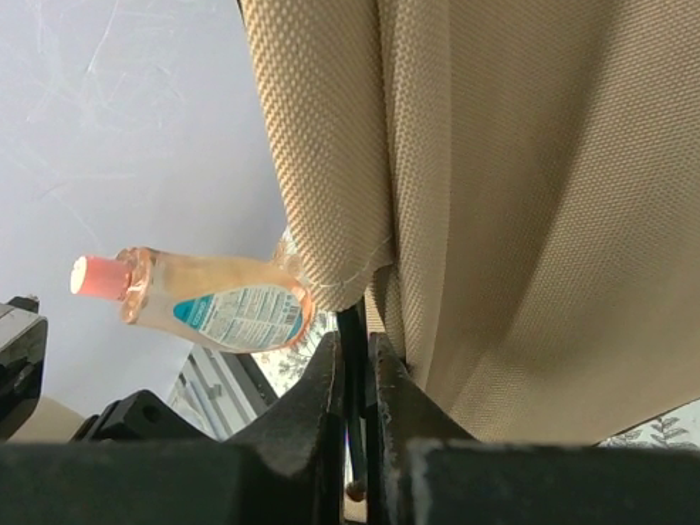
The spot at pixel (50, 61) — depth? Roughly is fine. Around 46 cm
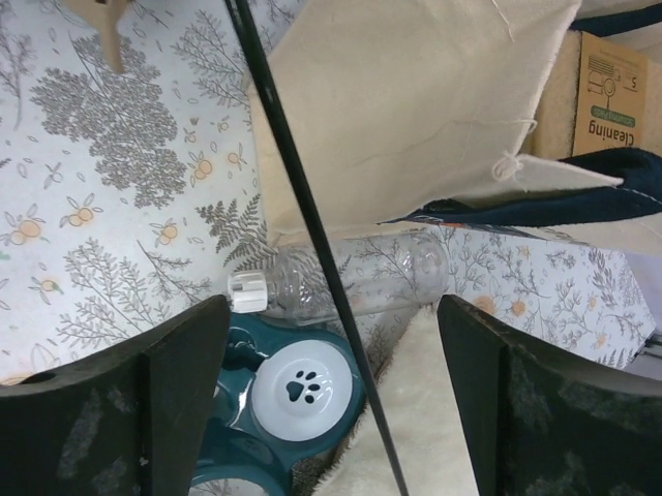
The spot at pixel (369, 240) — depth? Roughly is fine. Around 40 cm
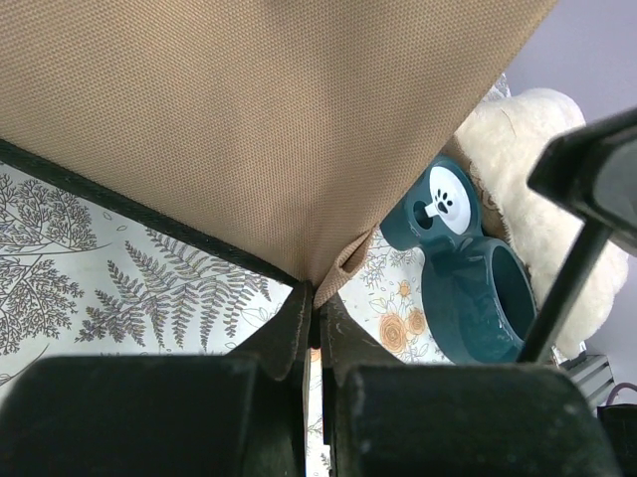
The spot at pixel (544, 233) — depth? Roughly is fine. Around 49 cm
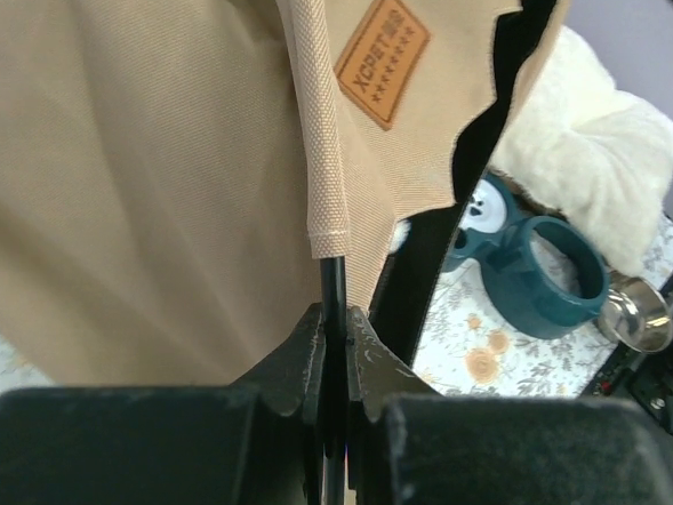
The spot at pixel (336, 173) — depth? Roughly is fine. Around 12 cm
